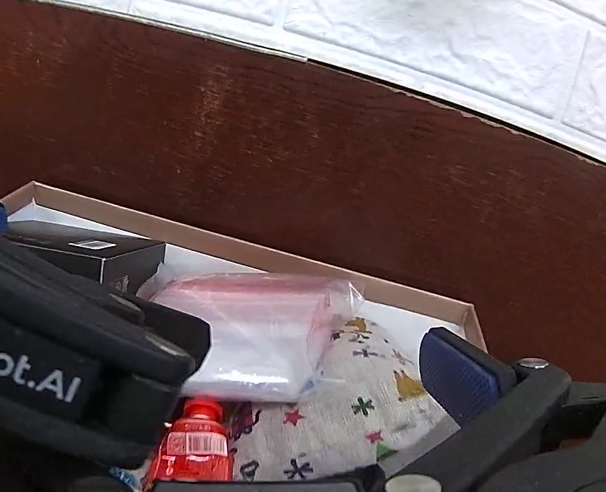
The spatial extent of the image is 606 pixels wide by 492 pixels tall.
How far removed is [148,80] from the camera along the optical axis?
309 millimetres

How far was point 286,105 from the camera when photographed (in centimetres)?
30.7

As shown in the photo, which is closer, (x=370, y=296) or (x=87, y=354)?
(x=87, y=354)

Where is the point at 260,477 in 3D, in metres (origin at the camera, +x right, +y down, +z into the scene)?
(-0.016, 0.094, 0.204)

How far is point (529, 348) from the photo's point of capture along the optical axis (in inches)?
13.48

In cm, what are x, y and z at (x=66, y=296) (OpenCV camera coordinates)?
(-3.4, 0.8, 7.3)

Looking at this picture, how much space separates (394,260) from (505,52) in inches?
6.05

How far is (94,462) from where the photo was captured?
7.1 centimetres

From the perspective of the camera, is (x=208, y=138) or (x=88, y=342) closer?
(x=88, y=342)

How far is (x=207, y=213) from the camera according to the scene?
1.090ft

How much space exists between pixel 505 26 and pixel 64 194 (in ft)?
1.01

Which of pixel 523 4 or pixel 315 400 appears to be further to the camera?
pixel 523 4

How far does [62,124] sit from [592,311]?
1.237 feet

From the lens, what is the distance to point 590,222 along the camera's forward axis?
31.3cm

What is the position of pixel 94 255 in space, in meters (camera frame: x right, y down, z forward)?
(-0.093, 0.005, 0.231)

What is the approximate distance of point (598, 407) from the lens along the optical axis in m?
0.08

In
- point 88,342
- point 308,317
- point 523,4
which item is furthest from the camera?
point 523,4

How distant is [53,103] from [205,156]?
111 mm

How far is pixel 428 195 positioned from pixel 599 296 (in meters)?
0.14

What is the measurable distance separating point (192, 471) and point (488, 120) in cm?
24.5

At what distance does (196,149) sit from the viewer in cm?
32.0

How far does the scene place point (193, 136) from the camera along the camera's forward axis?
318 mm

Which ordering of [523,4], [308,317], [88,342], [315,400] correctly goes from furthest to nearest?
[523,4], [308,317], [315,400], [88,342]
